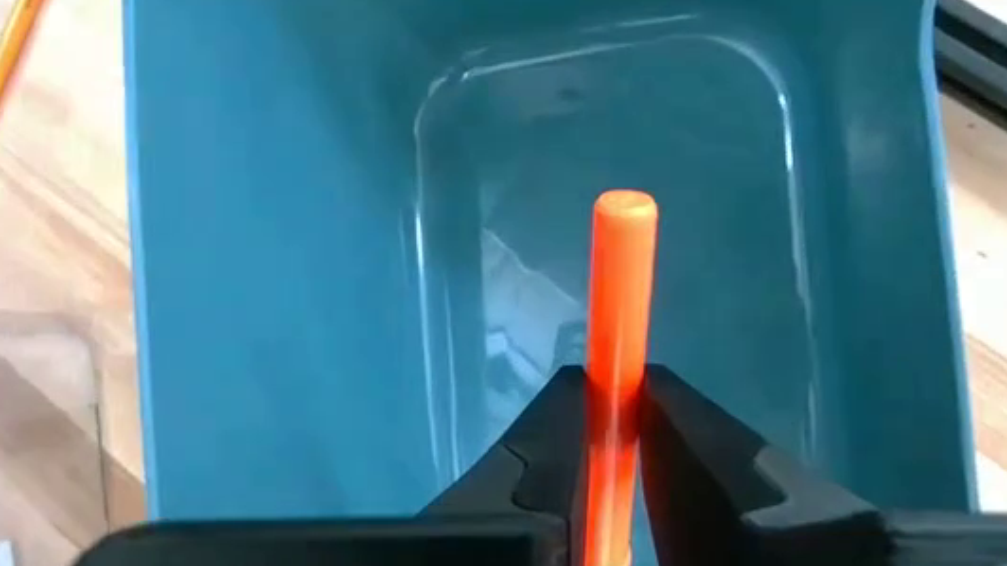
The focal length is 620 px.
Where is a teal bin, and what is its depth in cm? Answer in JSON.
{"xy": [400, 97], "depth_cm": 23.8}
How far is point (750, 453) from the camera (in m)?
0.073
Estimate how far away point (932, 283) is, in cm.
15.9
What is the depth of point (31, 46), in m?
0.291
